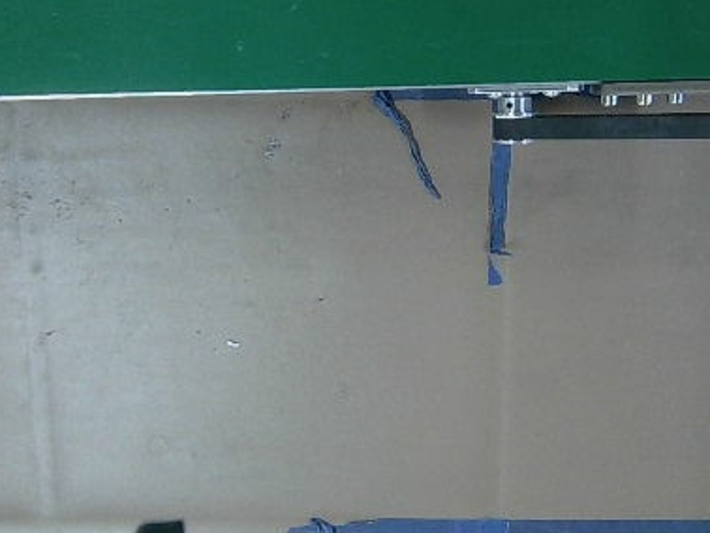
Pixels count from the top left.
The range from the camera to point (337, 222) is 45.7 cm.
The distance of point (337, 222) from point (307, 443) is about 12.4 cm.
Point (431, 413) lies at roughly 47.6 cm from the camera.
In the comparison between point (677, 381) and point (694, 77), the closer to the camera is point (694, 77).
